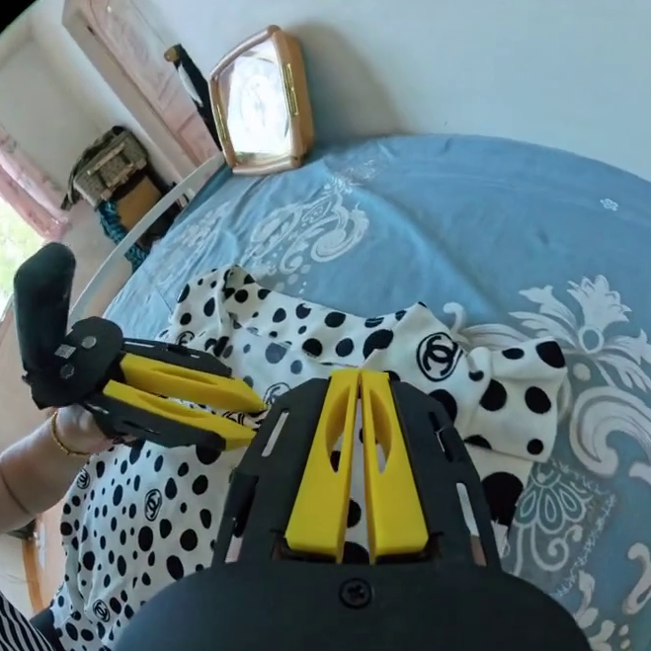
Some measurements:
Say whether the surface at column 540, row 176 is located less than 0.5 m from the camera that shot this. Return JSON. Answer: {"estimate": true}
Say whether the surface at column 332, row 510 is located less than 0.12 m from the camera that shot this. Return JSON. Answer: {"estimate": true}
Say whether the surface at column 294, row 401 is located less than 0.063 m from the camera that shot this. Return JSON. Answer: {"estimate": false}
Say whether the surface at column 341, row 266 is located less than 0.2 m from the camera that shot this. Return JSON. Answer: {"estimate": false}
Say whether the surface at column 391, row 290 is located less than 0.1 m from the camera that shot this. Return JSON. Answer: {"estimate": false}
